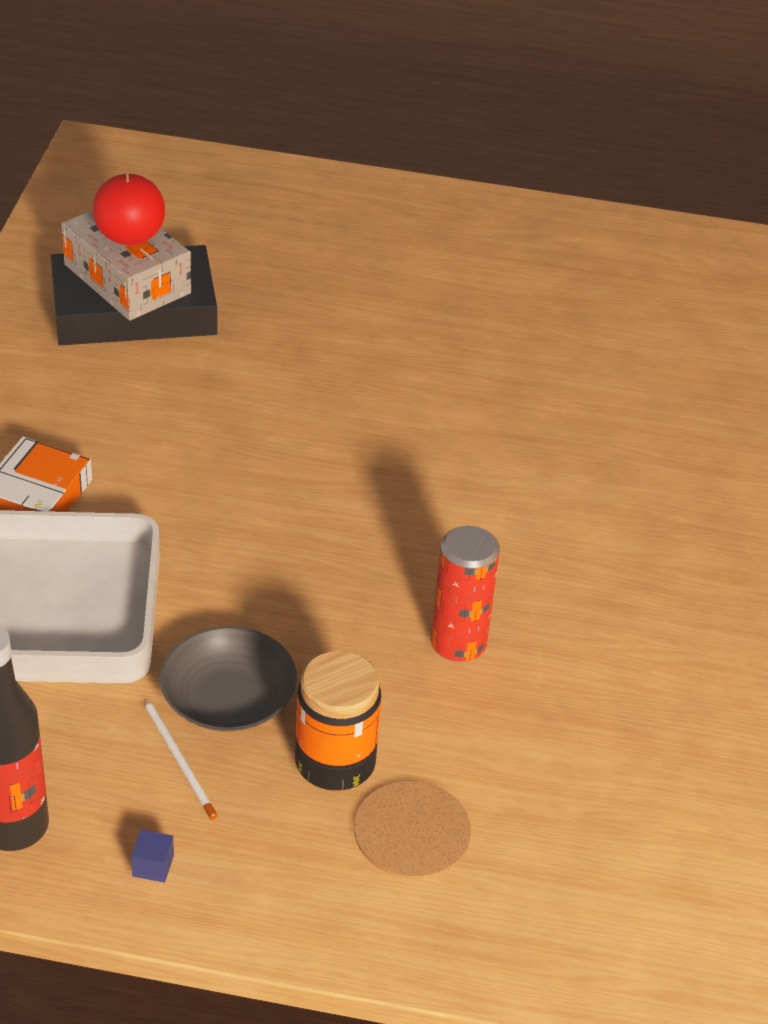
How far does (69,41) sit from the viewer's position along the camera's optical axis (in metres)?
4.10

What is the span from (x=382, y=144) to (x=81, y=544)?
217.8cm

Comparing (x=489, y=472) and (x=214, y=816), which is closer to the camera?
(x=214, y=816)

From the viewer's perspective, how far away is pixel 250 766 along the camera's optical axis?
1.69m

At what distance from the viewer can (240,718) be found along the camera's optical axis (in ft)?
5.66

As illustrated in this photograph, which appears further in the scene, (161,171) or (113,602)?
(161,171)

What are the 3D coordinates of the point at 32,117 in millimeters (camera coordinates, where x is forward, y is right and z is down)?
(3886, -711, -797)

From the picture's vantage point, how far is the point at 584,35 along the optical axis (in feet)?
13.91

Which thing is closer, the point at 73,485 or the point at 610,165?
the point at 73,485

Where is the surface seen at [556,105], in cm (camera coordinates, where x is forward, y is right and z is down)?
(402.7, 36.1, -85.2)

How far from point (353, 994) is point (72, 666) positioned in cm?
40.8

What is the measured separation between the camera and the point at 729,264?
7.432 feet

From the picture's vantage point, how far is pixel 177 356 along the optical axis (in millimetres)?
2088

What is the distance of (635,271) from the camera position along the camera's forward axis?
2245 mm

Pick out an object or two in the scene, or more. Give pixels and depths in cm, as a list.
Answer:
- bowl [228, 678]: 175.7 cm
- can [464, 593]: 172.3 cm

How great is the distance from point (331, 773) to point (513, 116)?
2577 millimetres

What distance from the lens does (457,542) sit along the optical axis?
5.628 feet

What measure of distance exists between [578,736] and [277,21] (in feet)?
9.23
